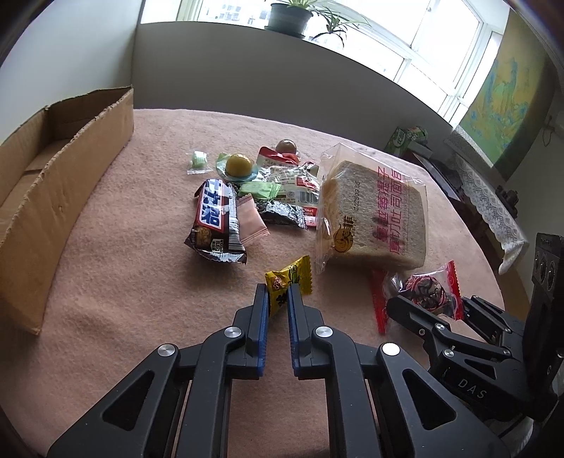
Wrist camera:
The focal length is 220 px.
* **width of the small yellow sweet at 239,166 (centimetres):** 2.6
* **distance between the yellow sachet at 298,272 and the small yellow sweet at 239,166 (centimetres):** 12.2
